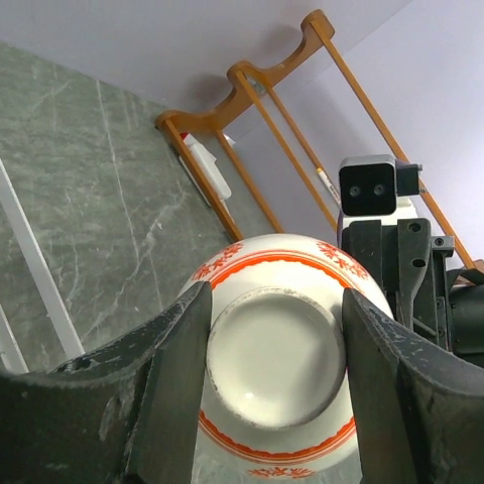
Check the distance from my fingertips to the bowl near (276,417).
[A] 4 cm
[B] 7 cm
A
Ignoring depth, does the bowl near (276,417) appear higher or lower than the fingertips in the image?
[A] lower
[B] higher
A
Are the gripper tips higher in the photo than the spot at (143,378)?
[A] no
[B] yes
B
